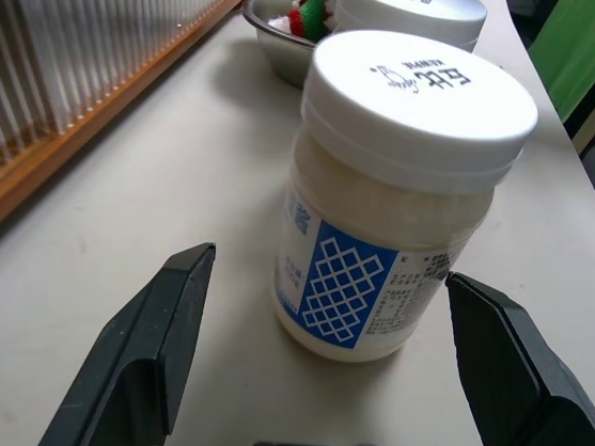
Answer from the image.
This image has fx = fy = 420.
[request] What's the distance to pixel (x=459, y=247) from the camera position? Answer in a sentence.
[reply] It's roughly 4 inches from the lens.
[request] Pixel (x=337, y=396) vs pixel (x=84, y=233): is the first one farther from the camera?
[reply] no
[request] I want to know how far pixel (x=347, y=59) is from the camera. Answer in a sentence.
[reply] It's about 4 inches away.
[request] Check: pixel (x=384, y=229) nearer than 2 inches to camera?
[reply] no
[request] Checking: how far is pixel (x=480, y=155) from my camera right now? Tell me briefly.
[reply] Approximately 3 inches.
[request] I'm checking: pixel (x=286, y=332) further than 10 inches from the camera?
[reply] no
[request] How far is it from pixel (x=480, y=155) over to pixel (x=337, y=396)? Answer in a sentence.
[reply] It comes to 4 inches.
